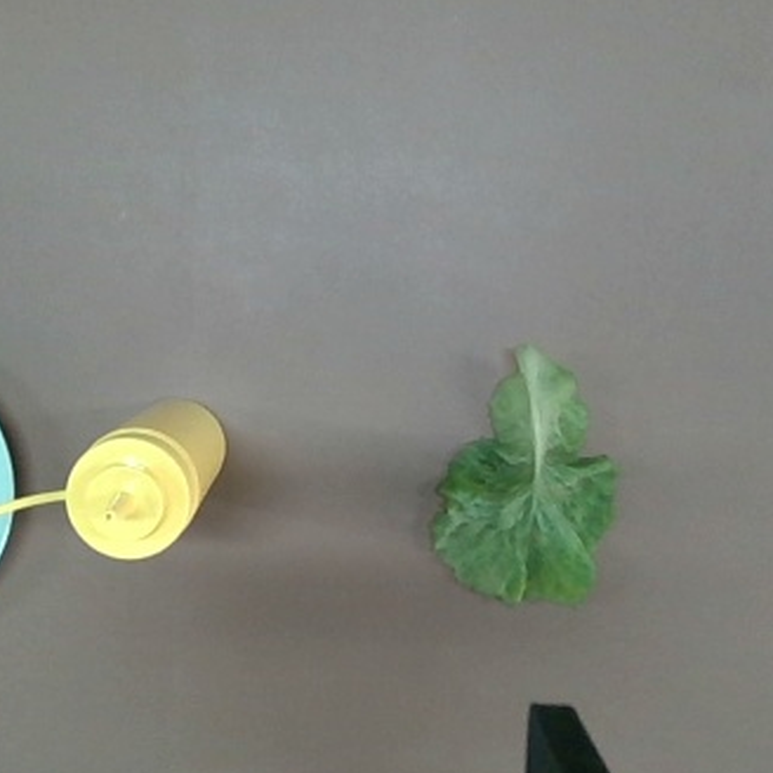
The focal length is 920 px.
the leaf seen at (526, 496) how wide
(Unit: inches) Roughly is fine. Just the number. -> 4
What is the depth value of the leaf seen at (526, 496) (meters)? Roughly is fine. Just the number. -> 0.59
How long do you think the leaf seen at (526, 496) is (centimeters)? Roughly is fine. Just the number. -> 16
